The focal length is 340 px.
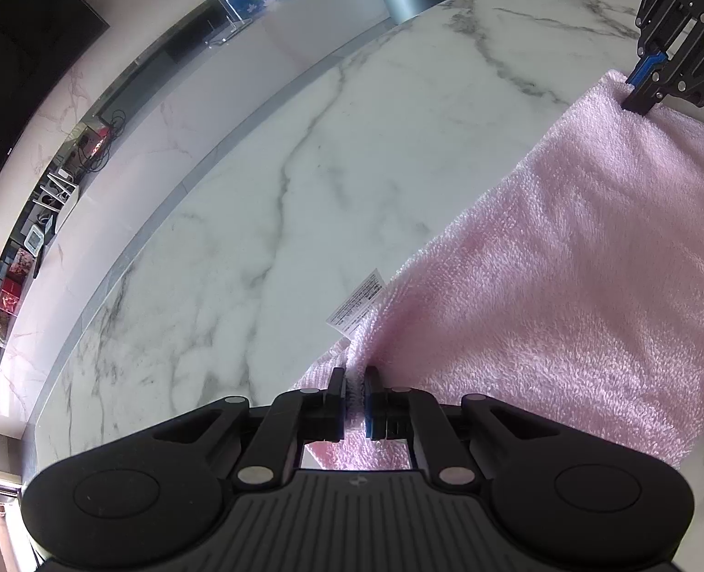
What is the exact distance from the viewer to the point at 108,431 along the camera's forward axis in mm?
238

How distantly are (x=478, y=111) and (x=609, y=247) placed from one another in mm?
146

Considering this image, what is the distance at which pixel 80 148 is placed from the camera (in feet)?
3.200

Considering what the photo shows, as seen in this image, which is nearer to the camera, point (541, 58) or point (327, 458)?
point (327, 458)

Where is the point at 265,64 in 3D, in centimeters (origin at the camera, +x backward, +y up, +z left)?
(-105.2, 82.8, 32.3)

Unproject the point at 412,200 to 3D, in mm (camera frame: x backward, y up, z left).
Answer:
(-203, 53, -37)

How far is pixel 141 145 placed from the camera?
3.209 ft

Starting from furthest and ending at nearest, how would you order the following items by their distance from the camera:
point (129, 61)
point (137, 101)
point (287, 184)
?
point (137, 101)
point (129, 61)
point (287, 184)

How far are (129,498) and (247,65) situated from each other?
133.4 centimetres

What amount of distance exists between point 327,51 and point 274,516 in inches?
57.85

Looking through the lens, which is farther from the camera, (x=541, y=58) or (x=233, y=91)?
(x=233, y=91)

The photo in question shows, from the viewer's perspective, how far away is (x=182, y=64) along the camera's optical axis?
1.074 metres

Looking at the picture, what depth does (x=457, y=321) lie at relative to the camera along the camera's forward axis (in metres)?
0.138

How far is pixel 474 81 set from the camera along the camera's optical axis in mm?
229

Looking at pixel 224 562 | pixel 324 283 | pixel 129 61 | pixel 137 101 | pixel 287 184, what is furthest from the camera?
pixel 137 101

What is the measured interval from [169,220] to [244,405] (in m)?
0.299

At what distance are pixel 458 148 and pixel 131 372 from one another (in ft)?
1.043

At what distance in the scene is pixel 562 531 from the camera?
0.037 meters

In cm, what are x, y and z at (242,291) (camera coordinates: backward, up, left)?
(-22.9, -0.4, 7.7)

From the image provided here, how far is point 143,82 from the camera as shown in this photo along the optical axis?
102.3 cm

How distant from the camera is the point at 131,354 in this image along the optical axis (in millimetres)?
261

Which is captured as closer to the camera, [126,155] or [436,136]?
[436,136]

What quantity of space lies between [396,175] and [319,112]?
12.6 cm
